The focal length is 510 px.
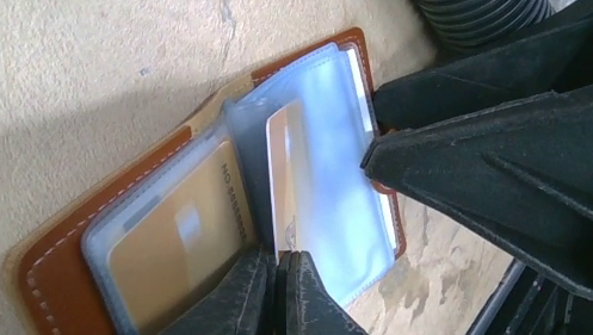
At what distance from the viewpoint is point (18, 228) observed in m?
0.124

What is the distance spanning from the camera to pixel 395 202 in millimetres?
221

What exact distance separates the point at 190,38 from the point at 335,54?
5.6 cm

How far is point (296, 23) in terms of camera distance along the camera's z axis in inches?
7.02

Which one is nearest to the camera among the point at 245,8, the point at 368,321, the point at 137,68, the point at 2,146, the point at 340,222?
the point at 2,146

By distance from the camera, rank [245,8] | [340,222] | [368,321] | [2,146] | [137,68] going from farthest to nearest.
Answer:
1. [368,321]
2. [340,222]
3. [245,8]
4. [137,68]
5. [2,146]

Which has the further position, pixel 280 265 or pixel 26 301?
pixel 280 265

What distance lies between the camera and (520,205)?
0.158 m

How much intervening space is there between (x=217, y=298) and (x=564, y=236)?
0.116 m

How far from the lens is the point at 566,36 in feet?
0.598

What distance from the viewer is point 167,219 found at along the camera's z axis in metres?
0.140

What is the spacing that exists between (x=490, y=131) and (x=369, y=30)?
0.256 ft

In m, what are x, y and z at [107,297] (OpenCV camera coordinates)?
(-0.048, 0.033, 0.131)

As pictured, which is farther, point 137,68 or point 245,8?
point 245,8

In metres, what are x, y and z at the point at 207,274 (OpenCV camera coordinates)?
(-0.026, 0.031, 0.148)

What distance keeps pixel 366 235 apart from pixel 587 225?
7.6 cm

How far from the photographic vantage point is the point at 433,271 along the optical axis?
10.47 inches

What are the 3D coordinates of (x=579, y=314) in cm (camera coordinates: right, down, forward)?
(20.3, 10.5, 35.8)

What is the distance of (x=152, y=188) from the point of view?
5.45 inches

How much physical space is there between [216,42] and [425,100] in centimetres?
8.8

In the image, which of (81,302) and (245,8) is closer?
(81,302)

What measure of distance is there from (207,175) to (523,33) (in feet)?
0.421

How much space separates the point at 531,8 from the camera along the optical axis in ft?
0.679
